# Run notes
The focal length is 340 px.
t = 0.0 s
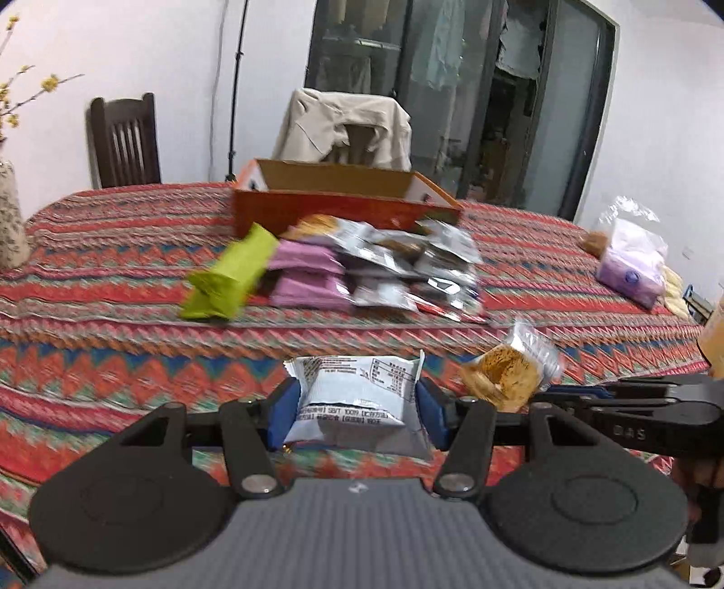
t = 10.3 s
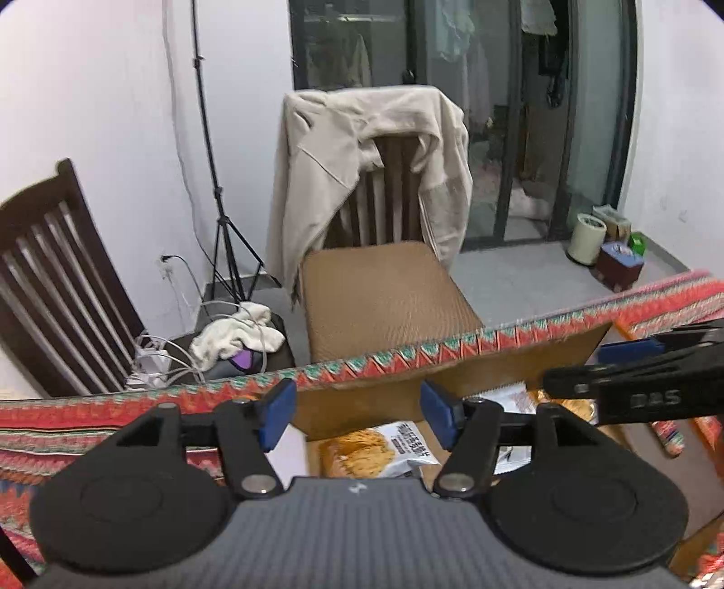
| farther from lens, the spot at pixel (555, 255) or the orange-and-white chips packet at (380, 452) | The spot at pixel (555, 255) |
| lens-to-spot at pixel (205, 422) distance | 8.7 centimetres |
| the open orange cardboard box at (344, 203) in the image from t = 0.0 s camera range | 43.8 centimetres |
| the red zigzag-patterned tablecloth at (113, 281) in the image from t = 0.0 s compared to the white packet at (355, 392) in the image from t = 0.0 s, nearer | The white packet |
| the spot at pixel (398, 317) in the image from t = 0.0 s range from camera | 33.6 centimetres |
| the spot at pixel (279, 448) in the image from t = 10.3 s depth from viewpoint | 21.3 centimetres |
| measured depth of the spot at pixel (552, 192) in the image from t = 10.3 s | 202.8 centimetres |
